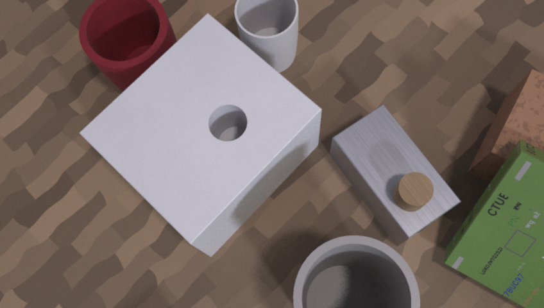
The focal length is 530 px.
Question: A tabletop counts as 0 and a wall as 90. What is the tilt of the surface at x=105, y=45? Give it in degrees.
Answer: 87

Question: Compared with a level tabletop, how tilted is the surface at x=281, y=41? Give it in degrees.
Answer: 90

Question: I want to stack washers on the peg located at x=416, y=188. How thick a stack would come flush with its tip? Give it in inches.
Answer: 0.6

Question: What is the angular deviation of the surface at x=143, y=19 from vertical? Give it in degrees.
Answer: 2

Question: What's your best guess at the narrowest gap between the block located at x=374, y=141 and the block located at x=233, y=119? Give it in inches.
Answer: 0.3

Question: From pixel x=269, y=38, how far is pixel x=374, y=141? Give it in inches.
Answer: 3.1

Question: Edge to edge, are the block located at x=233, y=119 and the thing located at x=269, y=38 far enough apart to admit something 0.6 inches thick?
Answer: No

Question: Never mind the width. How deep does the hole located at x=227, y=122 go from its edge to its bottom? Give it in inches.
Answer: 1.3

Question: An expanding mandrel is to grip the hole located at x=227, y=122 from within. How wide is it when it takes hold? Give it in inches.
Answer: 0.8

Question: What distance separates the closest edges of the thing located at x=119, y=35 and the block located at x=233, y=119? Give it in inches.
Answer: 0.3

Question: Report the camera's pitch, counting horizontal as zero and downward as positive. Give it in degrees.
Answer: 73

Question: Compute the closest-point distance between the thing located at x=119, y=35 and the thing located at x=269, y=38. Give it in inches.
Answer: 1.4

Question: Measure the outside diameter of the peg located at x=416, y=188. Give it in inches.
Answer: 0.7

